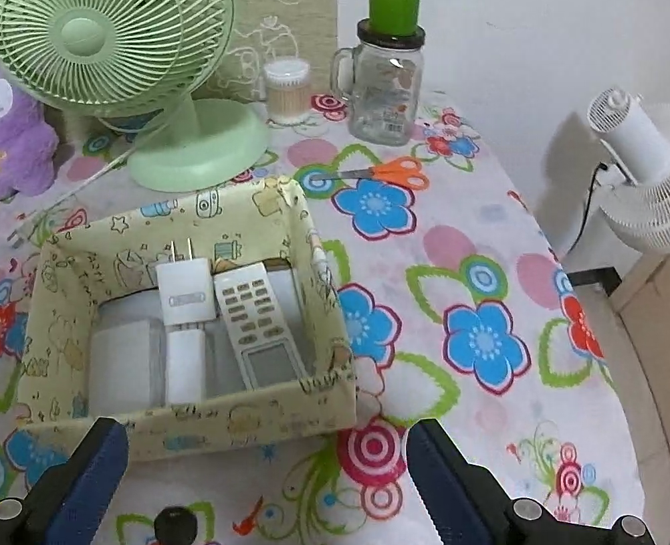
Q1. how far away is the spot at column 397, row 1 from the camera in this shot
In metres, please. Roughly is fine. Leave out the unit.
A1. 0.34

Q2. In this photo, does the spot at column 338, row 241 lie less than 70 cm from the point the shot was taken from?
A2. yep

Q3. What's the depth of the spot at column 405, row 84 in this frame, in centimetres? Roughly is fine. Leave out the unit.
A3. 40

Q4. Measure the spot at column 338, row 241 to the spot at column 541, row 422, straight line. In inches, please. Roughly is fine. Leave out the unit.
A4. 9

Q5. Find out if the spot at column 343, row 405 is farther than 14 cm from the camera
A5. yep

